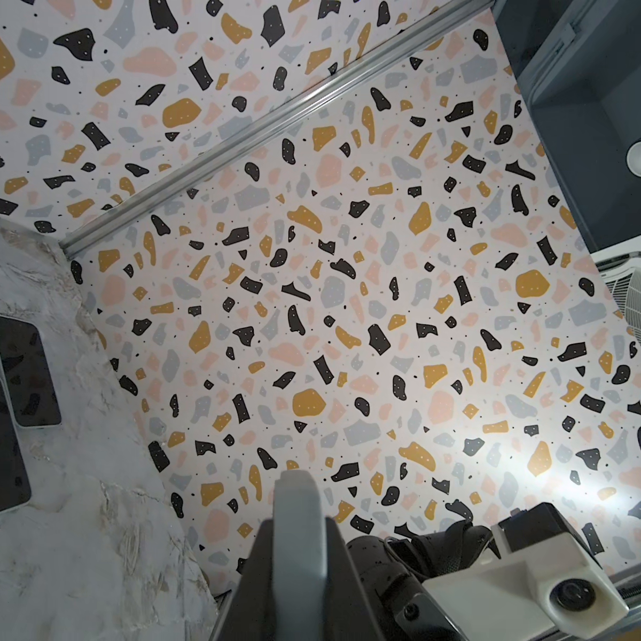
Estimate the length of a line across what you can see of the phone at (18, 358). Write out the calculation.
Actual size ≈ 14.9 cm
Edges: (7, 316), (37, 427)
Size in the image = √((37 - 7)² + (427 - 316)²) = 115 px
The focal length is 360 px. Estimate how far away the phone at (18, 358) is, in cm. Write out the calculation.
Depth = focal length × actual size / size in the image = 360 × 14.9 / 115 = 46.6 cm
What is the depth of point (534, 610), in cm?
19.0
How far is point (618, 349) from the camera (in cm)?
71.2
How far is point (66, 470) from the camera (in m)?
0.478
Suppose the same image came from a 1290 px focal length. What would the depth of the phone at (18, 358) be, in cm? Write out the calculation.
Depth = focal length × actual size / size in the image = 1290 × 14.9 / 115 = 167.1 cm
